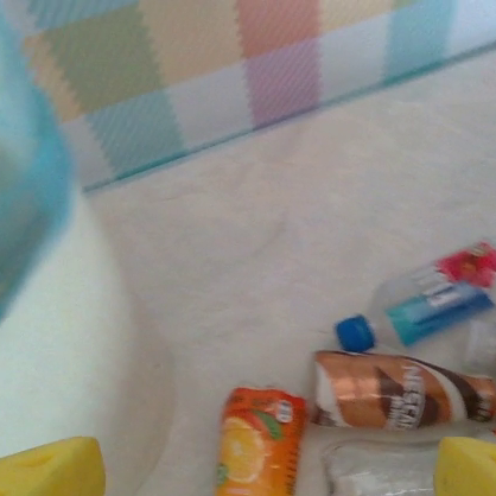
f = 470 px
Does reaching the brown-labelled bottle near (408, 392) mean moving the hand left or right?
right
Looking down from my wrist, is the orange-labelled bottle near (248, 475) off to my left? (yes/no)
yes
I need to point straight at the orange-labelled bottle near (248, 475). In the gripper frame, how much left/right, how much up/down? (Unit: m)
0.011 m to the left, 0.175 m down
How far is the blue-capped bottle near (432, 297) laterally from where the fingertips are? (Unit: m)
0.130 m to the right
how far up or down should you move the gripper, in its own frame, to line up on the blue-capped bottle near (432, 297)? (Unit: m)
0.094 m down
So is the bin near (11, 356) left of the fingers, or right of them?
left
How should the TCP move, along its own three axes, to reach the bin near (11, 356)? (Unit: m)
0.093 m to the left, 0.025 m down, 0.073 m forward
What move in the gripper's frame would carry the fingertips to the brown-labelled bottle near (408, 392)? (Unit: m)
0.100 m to the right, 0.137 m down, 0.192 m forward
